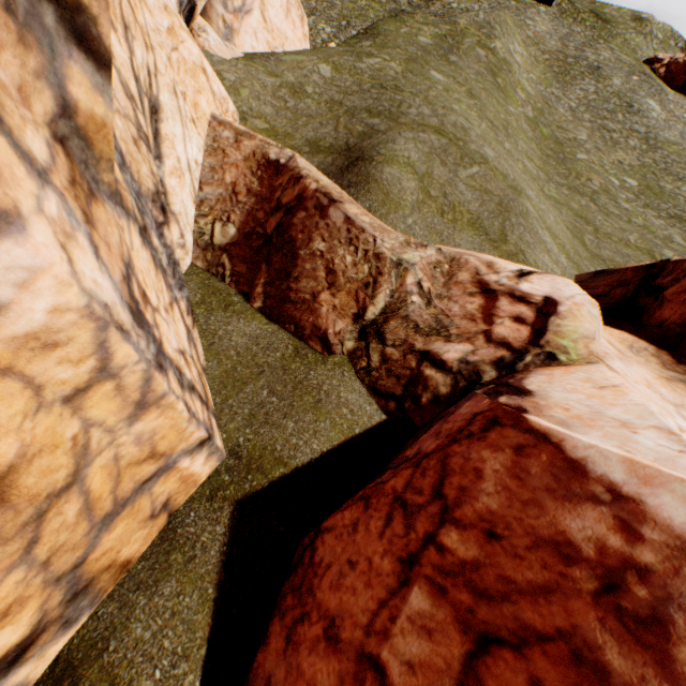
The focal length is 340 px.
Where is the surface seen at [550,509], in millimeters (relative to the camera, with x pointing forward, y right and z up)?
(3316, 2005, -1612)

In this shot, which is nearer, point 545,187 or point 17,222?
point 17,222

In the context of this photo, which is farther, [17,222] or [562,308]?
[562,308]

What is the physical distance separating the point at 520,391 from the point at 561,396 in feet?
1.79

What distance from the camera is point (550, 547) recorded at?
3133 millimetres

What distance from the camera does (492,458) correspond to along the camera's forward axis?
3904 mm

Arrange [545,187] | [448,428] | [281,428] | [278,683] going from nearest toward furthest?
1. [278,683]
2. [448,428]
3. [281,428]
4. [545,187]

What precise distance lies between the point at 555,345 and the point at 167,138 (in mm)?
10385

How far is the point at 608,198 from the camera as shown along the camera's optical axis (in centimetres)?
2003

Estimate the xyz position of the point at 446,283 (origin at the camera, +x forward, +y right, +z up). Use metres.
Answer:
(8.18, 2.47, 1.42)

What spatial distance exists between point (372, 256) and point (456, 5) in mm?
59328

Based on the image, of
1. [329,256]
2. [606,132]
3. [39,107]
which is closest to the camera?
[39,107]

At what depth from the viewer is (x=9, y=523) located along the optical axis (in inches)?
122

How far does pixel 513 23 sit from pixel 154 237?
48841 millimetres

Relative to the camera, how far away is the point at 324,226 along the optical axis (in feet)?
27.5

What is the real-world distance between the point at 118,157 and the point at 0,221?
3.40 m

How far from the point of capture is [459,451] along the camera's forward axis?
166 inches

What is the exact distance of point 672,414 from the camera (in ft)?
18.4

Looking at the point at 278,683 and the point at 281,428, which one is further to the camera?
the point at 281,428

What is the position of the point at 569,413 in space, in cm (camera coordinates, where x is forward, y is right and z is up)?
(455, 301, -93)

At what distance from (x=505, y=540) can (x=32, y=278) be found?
4.80m

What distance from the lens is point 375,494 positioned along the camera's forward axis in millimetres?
4676

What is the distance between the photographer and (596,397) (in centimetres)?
489
